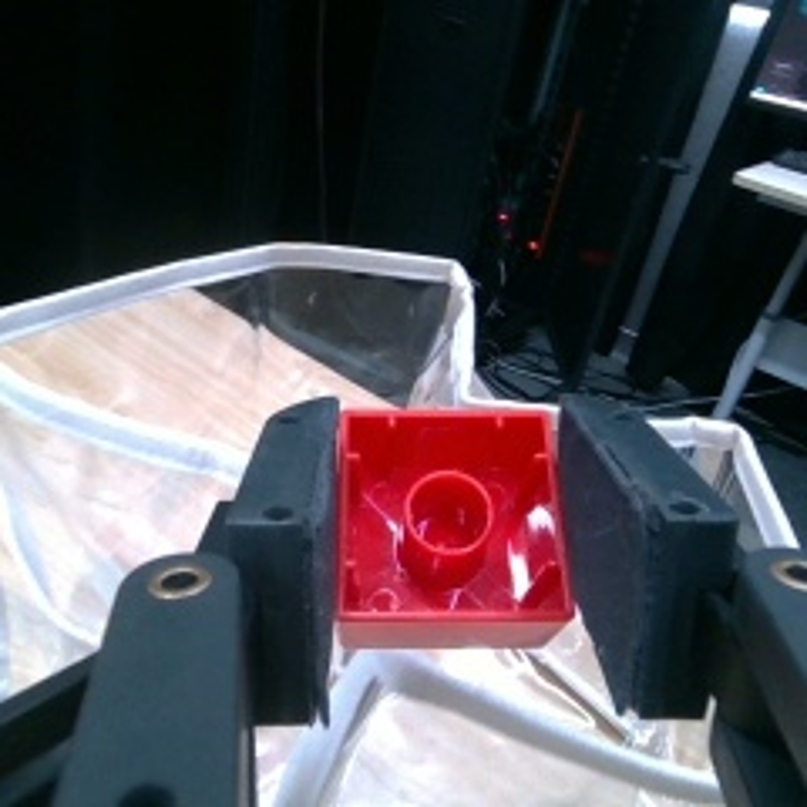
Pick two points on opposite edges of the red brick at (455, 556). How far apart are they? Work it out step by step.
Real size ≈ 3.3 cm
Edge pixels: (455, 411), (455, 647)
Apparent size = 647 - 411 = 236 px
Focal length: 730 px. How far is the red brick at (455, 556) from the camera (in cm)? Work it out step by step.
Distance = focal length * real size / apparent size = 730 * 3.3 / 236 = 10.2 cm
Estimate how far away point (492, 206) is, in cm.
200.3
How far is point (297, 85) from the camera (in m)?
1.51
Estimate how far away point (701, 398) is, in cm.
208.5
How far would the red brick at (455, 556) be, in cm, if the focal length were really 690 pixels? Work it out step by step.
Distance = focal length * real size / apparent size = 690 * 3.3 / 236 = 9.6 cm
